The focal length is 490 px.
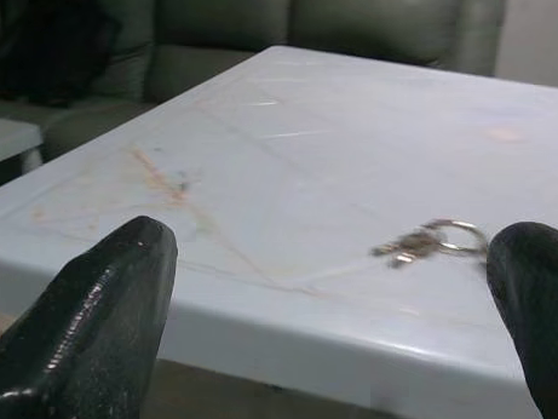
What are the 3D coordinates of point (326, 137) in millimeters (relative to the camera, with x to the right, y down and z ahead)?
(43, -66, 453)

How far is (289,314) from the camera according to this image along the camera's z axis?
22.3 cm

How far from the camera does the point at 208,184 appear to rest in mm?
341

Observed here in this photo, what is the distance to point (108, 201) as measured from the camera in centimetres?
30.9

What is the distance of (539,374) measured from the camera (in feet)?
0.268

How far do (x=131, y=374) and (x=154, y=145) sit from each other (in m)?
0.341

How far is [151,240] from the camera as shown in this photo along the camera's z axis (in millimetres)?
89

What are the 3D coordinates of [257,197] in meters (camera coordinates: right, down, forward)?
(-0.014, -0.008, 0.326)

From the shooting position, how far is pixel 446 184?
37.2 cm

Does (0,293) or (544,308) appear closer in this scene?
(544,308)

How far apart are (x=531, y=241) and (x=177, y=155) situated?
325 mm

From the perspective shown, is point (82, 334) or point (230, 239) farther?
point (230, 239)

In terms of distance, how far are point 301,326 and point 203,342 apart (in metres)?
0.049

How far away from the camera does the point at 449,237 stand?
291mm

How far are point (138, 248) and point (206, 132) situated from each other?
0.367 metres

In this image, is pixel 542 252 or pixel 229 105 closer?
pixel 542 252

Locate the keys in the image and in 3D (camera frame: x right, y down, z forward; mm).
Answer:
(429, 241), at (88, 19, 287)

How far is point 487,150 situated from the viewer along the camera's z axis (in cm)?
45.5
